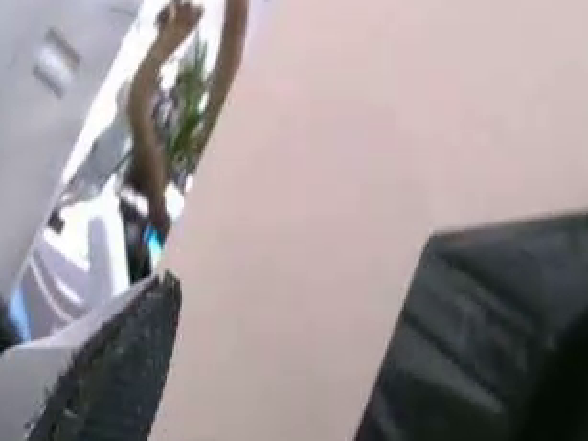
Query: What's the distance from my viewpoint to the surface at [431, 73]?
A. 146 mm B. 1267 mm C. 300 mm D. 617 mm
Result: D
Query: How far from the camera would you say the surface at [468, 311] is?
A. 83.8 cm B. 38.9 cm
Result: B
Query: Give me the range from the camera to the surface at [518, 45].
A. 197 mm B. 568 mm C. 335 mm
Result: B
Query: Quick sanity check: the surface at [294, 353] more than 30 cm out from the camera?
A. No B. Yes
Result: B
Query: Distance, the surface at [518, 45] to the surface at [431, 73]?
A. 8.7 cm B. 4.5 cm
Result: A
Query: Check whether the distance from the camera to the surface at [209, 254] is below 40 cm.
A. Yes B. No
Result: B
